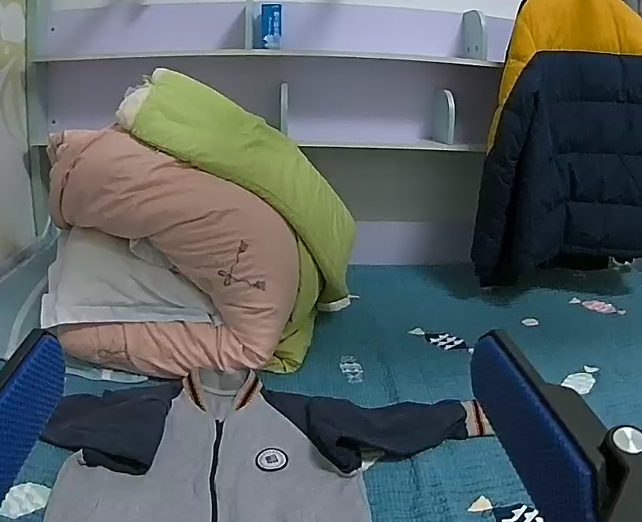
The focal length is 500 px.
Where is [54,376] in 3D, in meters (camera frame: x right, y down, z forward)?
(-0.061, 0.029, 0.104)

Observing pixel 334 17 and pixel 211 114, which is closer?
pixel 211 114

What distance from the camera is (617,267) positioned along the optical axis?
1.423m

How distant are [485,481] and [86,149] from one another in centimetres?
88.4

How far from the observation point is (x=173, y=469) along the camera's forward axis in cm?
67.2

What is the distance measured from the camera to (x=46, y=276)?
3.357 ft

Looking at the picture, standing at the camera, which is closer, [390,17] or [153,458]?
[153,458]

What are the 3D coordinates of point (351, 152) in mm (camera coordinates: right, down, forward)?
(87, -298, 1363)

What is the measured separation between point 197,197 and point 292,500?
0.531m

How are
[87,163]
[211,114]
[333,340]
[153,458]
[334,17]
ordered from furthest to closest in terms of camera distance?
[334,17], [333,340], [211,114], [87,163], [153,458]

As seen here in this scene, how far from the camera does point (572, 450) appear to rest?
0.077 metres

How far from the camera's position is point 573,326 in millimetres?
1111

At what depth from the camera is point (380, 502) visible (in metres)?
0.649

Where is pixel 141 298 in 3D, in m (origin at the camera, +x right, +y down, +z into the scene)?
(-0.324, 0.074, 0.873)

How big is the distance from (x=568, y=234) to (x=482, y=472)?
0.713 metres

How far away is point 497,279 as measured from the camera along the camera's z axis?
1247 mm

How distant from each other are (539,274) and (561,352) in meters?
0.450

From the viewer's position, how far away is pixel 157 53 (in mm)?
1167

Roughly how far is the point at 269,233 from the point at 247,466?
414 mm

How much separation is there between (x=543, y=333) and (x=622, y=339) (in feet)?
0.672

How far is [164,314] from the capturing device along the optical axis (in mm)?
882

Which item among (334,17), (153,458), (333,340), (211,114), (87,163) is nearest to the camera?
(153,458)

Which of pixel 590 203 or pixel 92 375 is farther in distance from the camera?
pixel 590 203
